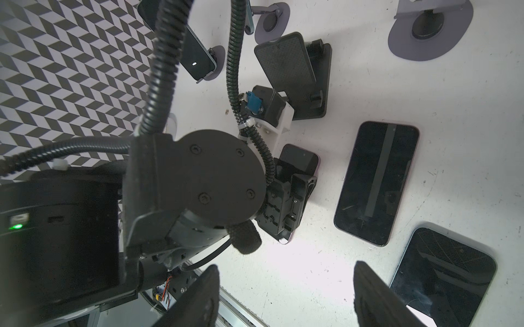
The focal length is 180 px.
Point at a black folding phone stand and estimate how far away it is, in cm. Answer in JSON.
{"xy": [295, 63], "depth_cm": 23.1}
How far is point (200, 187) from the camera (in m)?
0.093
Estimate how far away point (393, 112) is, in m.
0.244
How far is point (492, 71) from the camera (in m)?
0.201
